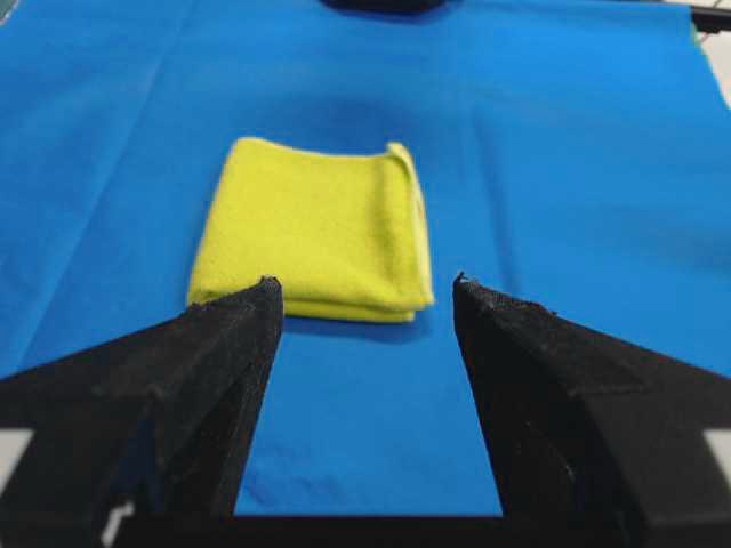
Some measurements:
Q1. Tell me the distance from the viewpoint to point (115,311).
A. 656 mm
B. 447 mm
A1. B

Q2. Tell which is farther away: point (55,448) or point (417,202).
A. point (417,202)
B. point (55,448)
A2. A

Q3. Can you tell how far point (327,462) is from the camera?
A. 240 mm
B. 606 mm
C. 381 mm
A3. C

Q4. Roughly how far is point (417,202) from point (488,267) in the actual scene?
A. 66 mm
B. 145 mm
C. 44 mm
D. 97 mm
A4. A

